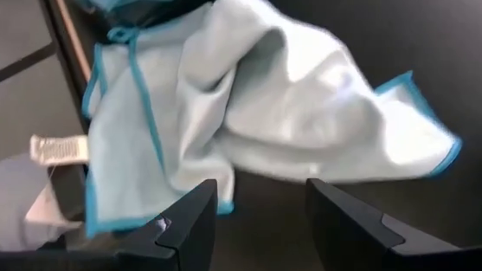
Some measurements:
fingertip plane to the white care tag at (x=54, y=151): 8 cm
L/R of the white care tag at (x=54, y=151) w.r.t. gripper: Left
